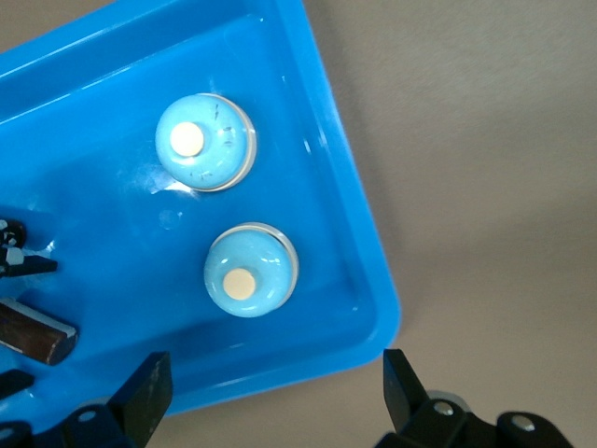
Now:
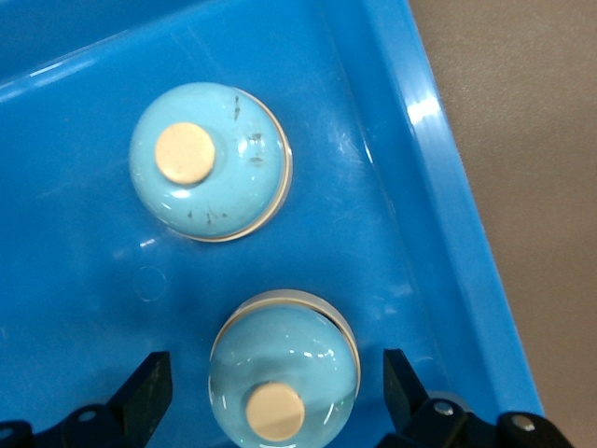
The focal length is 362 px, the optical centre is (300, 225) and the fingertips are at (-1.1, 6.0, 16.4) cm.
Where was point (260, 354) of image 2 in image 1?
[233, 256]
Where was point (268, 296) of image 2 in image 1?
[241, 225]
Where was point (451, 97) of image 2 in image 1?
[358, 99]
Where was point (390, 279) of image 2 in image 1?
[318, 219]
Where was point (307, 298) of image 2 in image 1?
[265, 226]
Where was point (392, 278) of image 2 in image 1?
[319, 218]
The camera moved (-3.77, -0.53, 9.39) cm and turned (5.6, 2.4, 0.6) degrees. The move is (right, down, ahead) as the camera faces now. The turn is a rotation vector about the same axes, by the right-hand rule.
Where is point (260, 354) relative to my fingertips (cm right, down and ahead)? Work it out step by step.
In image 1: (233, 256)
Lens distortion: small
Without the rotation = (233, 256) rotated by (-5.6, -2.4, -0.6) degrees = (217, 293)
Parallax in y = 293 − 354 = -61 px
Pixels from centre = 293 − 225 = 68 px
Depth = (focal length × move down − pixels from centre × move ahead) ÷ parallax = (362 × (-0.53) − 68 × 9.39) ÷ (-61) = (-191.86 − 638.52) ÷ (-61) = -830.38 ÷ (-61) = 13.6 cm
Right of the camera = (x − centre x) × depth ÷ focal length = (260 − 300) × 13.6 ÷ 362 = -1.5 cm
Down from the camera = (y − centre y) × depth ÷ focal length = (354 − 225) × 13.6 ÷ 362 = 4.8 cm
From the fingertips = (right, down, depth) − fingertips = (-1.5, 4.8, 13.6) − (-1.1, 6.0, 16.4) = (-0.4, -1.2, -2.8) cm
Would the fingertips close on that exact spot? maybe
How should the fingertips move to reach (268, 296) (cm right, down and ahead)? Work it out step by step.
In image 1: (241, 225)
Lens distortion: small
Without the rotation = (241, 225) rotated by (-5.6, -2.4, -0.6) degrees = (225, 261)
Parallax in x = 225 − 268 = -43 px
Pixels from centre = 225 − 300 = -75 px
Depth = (focal length × move right − pixels from centre × move ahead) ÷ parallax = (362 × (-3.77) − (-75) × 9.39) ÷ (-43) = (-1364.74 − (-704.25)) ÷ (-43) = -660.49 ÷ (-43) = 15.4 cm
Right of the camera = (x − centre x) × depth ÷ focal length = (268 − 300) × 15.4 ÷ 362 = -1.4 cm
Down from the camera = (y − centre y) × depth ÷ focal length = (296 − 225) × 15.4 ÷ 362 = 3.0 cm
From the fingertips = (right, down, depth) − fingertips = (-1.4, 3.0, 15.4) − (-1.1, 6.0, 16.4) = (-0.3, -3.0, -1.0) cm
Would the fingertips close on that exact spot? no
